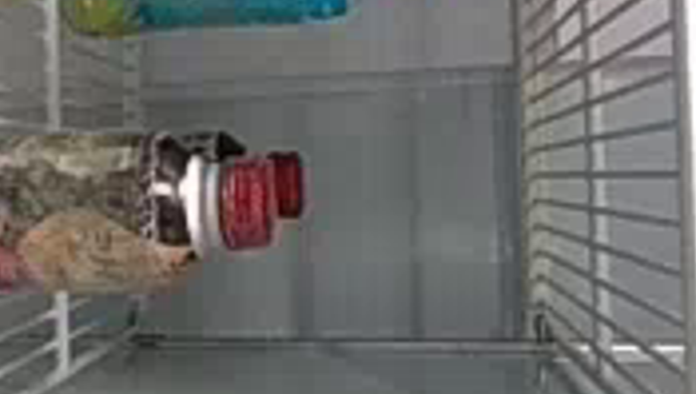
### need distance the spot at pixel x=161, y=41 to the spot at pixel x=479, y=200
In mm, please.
Straight line: 255 mm.

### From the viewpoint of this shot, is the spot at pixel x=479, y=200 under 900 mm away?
yep

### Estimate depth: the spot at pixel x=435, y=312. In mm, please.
Roughly 629 mm from the viewpoint.

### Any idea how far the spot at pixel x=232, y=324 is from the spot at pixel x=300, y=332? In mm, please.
~49 mm

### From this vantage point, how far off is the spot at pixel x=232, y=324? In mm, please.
It's about 628 mm away.

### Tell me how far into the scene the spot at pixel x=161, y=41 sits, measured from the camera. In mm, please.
It's about 622 mm away.

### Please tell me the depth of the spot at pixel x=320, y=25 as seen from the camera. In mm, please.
620 mm or so.

